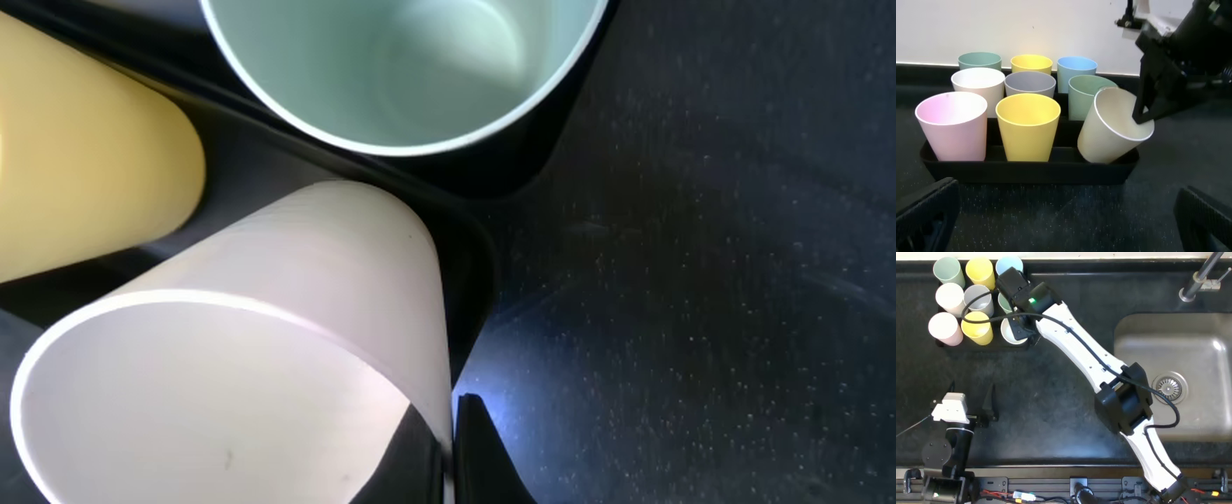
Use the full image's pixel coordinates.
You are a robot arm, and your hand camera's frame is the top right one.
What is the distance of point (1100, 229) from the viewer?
0.240 m

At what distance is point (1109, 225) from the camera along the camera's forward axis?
0.804 feet

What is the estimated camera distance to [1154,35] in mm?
220

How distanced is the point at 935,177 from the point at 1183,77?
28.0 cm

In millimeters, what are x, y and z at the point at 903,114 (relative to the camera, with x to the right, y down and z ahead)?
(-279, -20, 381)

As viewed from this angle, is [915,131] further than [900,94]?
No

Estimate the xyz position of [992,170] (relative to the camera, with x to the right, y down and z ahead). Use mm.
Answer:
(-84, 52, 263)

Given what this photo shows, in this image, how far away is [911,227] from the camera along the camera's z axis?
67 millimetres

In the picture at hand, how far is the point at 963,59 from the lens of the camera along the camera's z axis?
0.392 metres

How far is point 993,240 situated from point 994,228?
0.013m

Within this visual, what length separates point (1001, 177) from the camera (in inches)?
10.70

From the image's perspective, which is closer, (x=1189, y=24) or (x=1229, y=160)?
(x=1189, y=24)

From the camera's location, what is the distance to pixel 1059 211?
0.837ft

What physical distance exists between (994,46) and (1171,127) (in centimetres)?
37.4

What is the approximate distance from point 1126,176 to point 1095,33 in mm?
294

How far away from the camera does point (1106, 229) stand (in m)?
0.241
